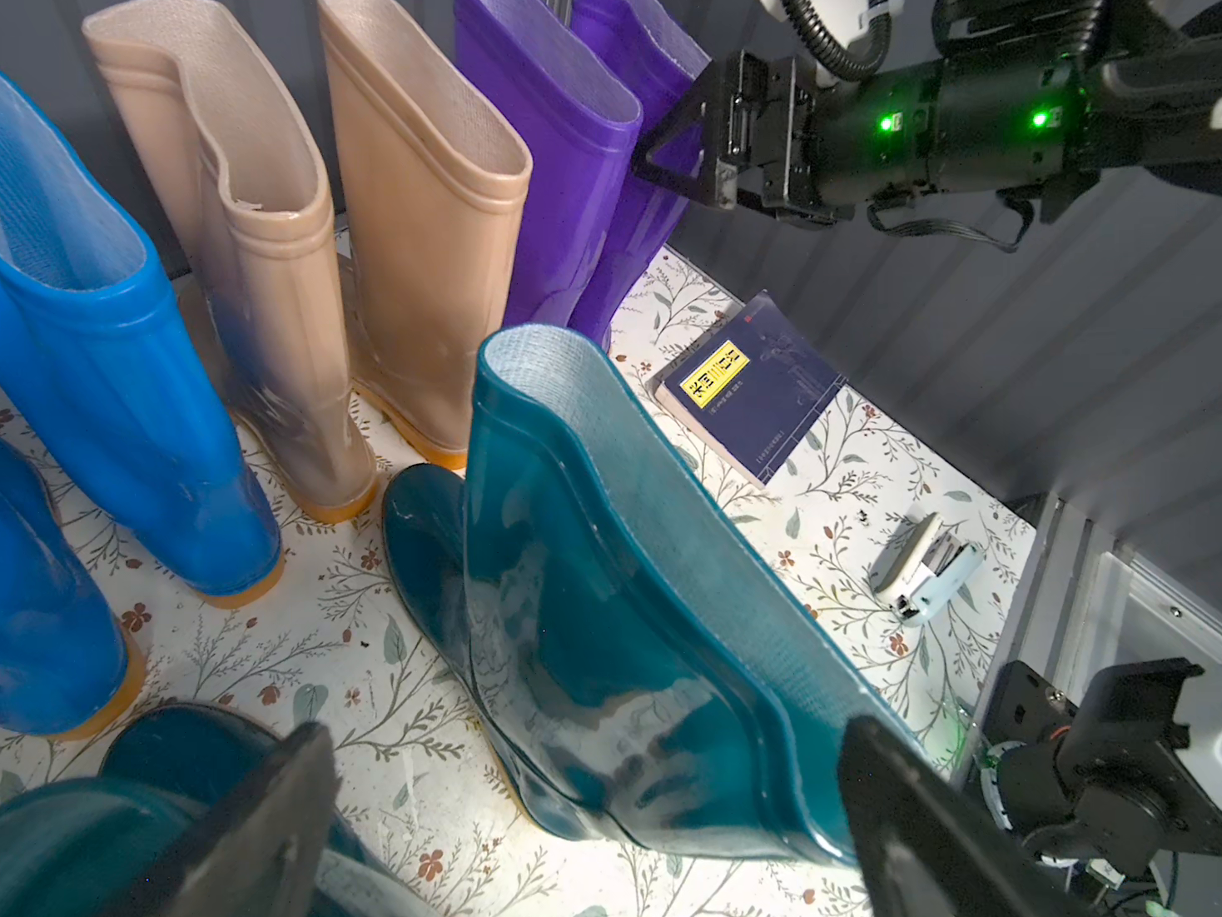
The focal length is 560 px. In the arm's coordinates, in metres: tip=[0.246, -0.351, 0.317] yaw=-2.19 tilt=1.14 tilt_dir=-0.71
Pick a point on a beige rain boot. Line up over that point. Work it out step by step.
Beige rain boot: at (436, 163)
Going straight down, the gripper lands at: (483, 851)
Gap right in the image: about -0.060 m
Gap up in the image: about 0.227 m
Image right, in the arm's axes = (cos(yaw), sin(yaw)) = (cos(-2.19), sin(-2.19)) = (-0.580, -0.814)
Image up, in the arm's axes = (-sin(yaw), cos(yaw)) = (0.814, -0.580)
Move = gap right * image right + gap up * image up = -0.060 * (-0.580, -0.814) + 0.227 * (0.814, -0.580) = (0.220, -0.083) m
Goal = tip + move = (0.246, -0.351) + (0.220, -0.083) = (0.466, -0.434) m
Length of the move = sqrt(0.220^2 + (-0.083)^2) = 0.235 m
Lined up already (within 0.02 m)? 0.235 >= 0.02, so no
